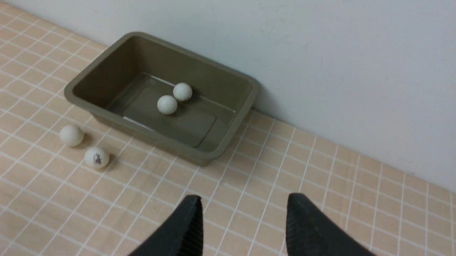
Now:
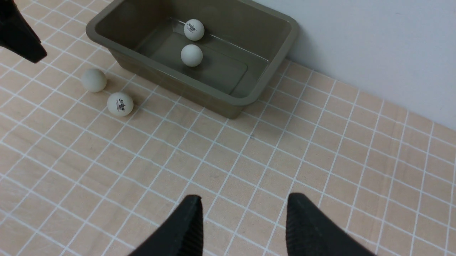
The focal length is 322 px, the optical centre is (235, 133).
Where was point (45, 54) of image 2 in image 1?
moved
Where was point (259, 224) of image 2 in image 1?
out of view
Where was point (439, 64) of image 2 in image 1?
[379, 115]
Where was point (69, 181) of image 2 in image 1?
[50, 231]
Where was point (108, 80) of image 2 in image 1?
[85, 134]
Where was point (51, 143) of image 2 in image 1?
[30, 197]
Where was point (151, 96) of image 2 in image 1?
[126, 148]
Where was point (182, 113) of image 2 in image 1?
[156, 163]
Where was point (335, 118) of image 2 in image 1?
[296, 162]
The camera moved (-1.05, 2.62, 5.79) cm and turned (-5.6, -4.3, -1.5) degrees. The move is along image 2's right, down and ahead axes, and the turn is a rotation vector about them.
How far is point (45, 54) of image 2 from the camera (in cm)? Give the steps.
Match in image 1: it moved, so can't triangulate
Depth ≈ 43.9 cm
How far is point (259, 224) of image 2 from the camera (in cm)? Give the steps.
Match in image 1: out of view, so can't triangulate
Depth ≈ 46.6 cm
